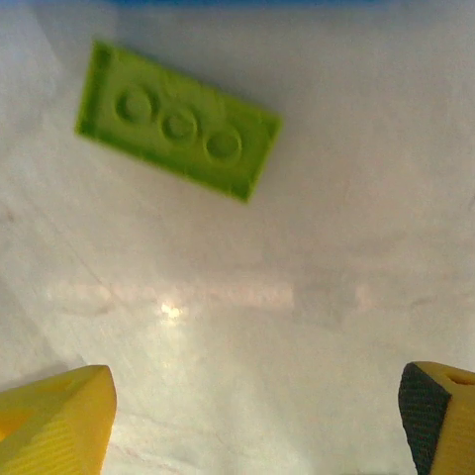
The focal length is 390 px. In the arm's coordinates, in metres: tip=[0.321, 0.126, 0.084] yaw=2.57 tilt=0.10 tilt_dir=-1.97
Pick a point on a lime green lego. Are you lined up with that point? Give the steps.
Lime green lego: pixel (144, 109)
Going straight down, the gripper lands at: (259, 262)
Gap right in the picture ≈ -0.037 m
Gap up in the picture ≈ 0.062 m
Picture right, in the arm's axes = (cos(yaw), sin(yaw)) = (cos(2.57), sin(2.57)) = (-0.841, 0.541)
Picture up, in the arm's axes = (-sin(yaw), cos(yaw)) = (-0.541, -0.841)
Move = gap right × picture right + gap up × picture up = -0.037 × (-0.841, 0.541) + 0.062 × (-0.541, -0.841) = (-0.002, -0.072) m
Goal = tip + move = (0.321, 0.126) + (-0.002, -0.072) = (0.319, 0.054) m
Length of the move = √((-0.002)² + (-0.072)²) = 0.072 m
Lined up (within 0.02 m)? 0.072 ≥ 0.02, so no
